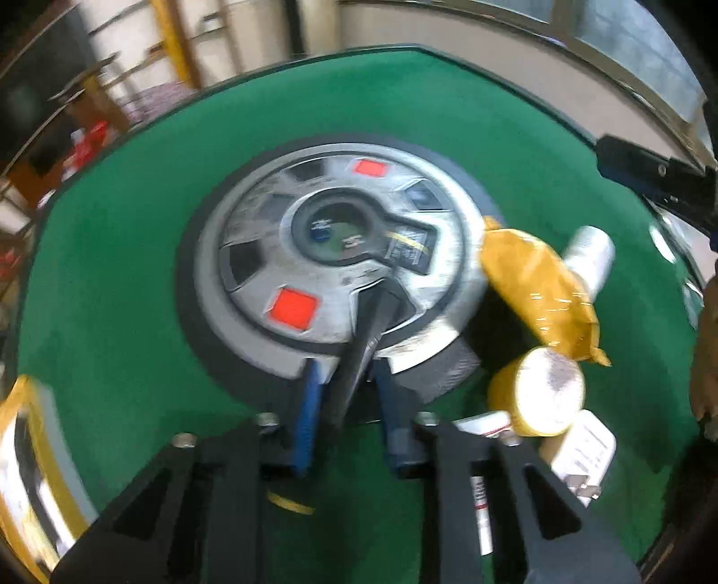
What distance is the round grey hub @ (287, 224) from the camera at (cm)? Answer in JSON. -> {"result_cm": 16.3}
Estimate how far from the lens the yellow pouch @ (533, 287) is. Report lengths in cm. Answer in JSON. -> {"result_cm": 9.5}
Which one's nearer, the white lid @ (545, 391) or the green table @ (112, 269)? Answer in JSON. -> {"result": "white lid"}
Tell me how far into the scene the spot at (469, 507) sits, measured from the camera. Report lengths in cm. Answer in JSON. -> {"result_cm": 4.2}
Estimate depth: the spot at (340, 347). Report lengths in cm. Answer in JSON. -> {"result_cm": 12.7}
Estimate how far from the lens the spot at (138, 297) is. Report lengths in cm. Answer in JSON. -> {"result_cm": 14.8}
